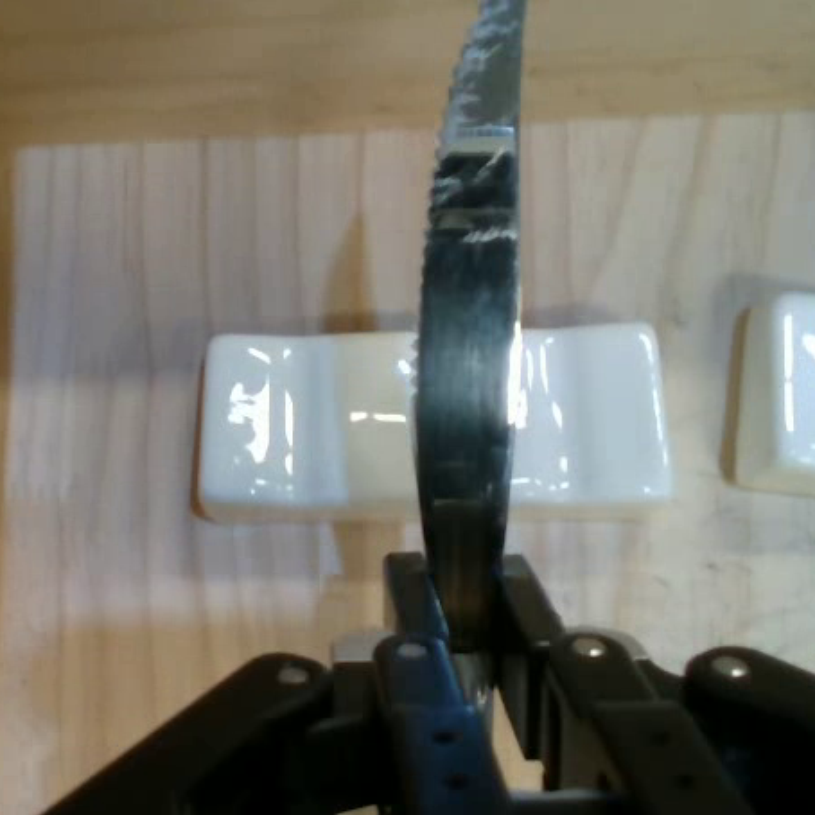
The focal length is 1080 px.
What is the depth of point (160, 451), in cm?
26.8
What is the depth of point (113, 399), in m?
0.272
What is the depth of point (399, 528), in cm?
25.9
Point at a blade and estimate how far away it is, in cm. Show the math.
Pixel: (467, 331)
Endpoints: (420, 324), (515, 326)
Apparent size = √((515 - 420)² + (326 - 324)²) = 95 px
Real size ≈ 1.3 cm
Distance from the camera = focal length · real size / apparent size = 1080 · 1.3 / 95 = 14.8 cm
